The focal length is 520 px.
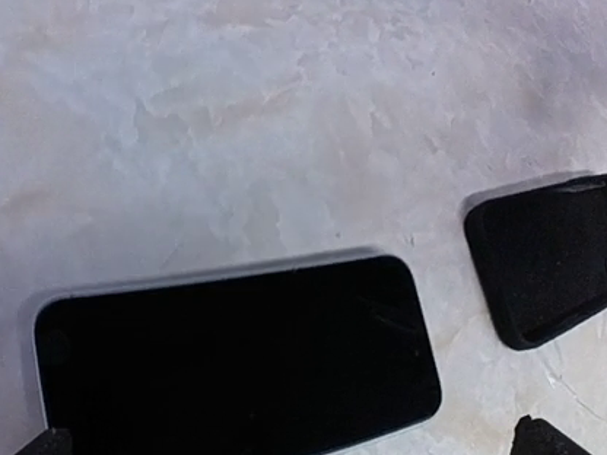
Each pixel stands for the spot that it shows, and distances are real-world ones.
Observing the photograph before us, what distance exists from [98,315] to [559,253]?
0.758 feet

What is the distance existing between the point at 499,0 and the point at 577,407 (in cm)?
27.8

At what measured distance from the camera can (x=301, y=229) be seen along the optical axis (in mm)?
207

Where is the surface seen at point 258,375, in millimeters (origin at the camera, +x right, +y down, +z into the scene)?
(-15, 51, 173)

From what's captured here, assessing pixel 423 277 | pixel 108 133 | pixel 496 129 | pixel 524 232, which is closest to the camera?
pixel 108 133

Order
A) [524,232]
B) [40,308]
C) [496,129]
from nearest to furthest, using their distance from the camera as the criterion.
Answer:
1. [40,308]
2. [524,232]
3. [496,129]

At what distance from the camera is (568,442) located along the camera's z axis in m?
0.081

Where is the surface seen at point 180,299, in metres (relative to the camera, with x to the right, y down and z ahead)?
(-0.042, 0.025, 0.172)

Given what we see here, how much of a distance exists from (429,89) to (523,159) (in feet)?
0.232

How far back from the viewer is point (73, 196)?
17.5 cm

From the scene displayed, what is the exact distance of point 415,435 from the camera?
19.8cm

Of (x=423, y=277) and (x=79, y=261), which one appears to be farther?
(x=423, y=277)

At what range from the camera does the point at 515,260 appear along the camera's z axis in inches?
9.62

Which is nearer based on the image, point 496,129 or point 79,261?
point 79,261

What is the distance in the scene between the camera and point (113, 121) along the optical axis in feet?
0.621

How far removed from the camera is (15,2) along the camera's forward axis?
0.187 metres

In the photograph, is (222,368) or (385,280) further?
(385,280)

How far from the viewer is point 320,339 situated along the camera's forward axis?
186 millimetres

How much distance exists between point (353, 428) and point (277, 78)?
0.500 feet

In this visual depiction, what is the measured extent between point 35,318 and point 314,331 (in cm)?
9.9

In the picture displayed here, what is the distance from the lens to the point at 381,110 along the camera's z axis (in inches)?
9.70

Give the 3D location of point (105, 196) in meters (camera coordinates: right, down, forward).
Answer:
(-0.072, -0.011, 0.180)

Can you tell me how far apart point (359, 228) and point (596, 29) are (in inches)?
13.74
